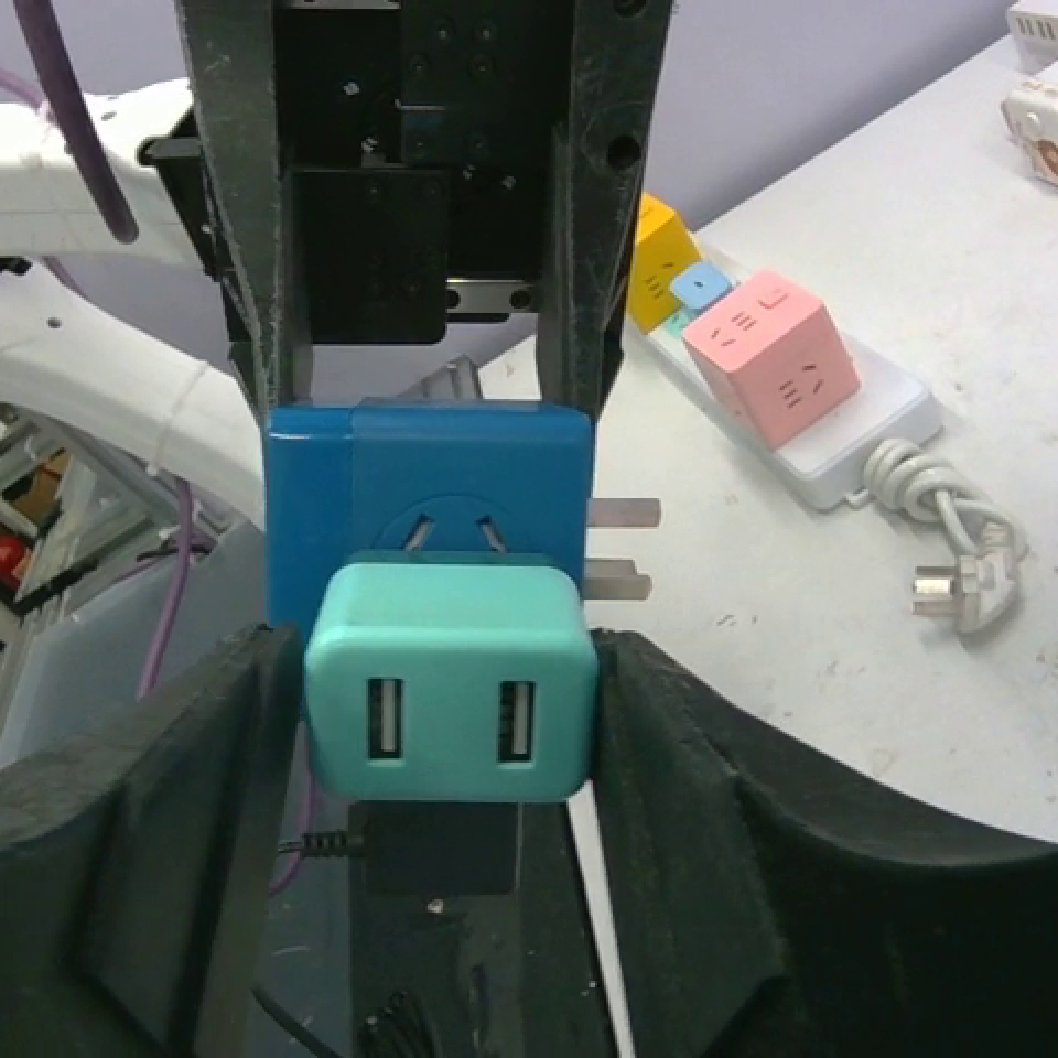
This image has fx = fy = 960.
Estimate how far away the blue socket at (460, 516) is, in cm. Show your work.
Physical span ≈ 6.0 cm
Opposite edges: (266, 520), (584, 514)
Span in pixels = √((584 − 266)² + (520 − 514)²) = 318 px
Depth = focal length × physical span ÷ span in pixels = 960 × 6.0 ÷ 318 = 18.1 cm
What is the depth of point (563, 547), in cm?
18.2
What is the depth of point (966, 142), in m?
0.628
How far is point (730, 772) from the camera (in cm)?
8.6
